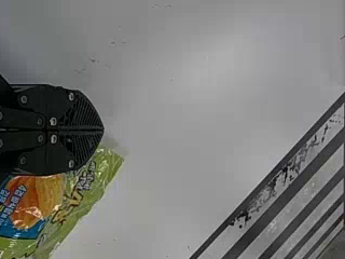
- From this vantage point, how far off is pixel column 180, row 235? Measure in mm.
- around 398 millimetres
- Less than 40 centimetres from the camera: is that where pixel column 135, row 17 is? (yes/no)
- yes
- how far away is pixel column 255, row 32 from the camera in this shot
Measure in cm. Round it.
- around 29 centimetres
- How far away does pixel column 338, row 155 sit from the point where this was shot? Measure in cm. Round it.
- around 287 centimetres
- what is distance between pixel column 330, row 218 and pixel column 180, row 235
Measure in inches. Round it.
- around 188 inches
